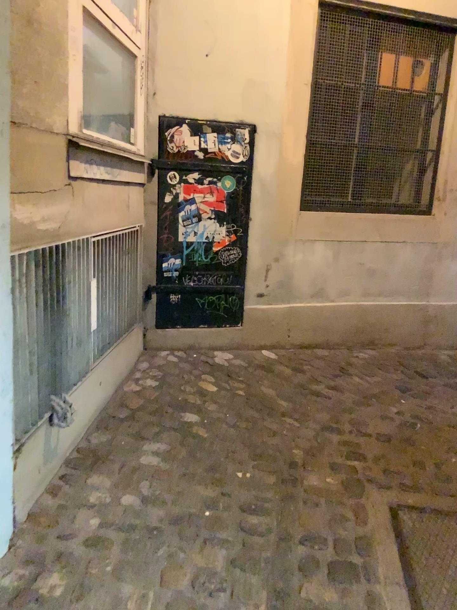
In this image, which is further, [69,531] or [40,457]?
[40,457]

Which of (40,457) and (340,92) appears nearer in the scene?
(40,457)

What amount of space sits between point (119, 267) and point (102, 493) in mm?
1139

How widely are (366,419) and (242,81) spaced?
80.2 inches

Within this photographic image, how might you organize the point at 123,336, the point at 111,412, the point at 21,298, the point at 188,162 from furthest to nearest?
the point at 188,162, the point at 123,336, the point at 111,412, the point at 21,298

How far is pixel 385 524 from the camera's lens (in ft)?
5.86

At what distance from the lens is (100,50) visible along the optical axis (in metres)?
2.49

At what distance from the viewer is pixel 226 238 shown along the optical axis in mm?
3152

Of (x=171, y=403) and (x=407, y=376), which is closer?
(x=171, y=403)

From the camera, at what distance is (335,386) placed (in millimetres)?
2932

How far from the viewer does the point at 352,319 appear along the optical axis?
3.55 meters

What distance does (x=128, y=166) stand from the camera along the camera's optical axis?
8.50 feet

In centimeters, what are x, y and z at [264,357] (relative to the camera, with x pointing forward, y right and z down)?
(327, 24, 38)

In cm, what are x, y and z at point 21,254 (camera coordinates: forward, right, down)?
(152, -62, -13)

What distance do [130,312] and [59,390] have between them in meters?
1.00

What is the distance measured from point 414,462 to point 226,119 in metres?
2.12

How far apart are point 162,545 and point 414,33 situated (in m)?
3.44

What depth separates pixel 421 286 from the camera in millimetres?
3678

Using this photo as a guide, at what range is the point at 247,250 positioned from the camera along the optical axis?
3.22 meters

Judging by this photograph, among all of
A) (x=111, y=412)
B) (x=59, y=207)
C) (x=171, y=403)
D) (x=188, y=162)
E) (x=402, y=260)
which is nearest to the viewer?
(x=59, y=207)

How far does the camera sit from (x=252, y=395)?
2.72 meters

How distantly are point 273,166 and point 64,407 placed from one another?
1.95 m

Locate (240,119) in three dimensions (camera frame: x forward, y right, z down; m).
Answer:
(3.02, 0.08, -1.07)
